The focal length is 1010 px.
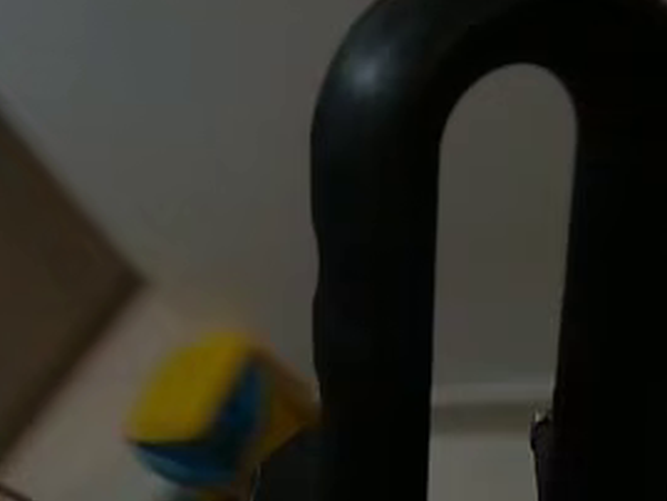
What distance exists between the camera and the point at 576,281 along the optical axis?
70mm

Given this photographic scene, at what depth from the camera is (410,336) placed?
0.07 metres

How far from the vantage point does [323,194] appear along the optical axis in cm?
6.6

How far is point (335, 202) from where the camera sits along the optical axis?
0.212 feet

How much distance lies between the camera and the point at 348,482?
0.07 m
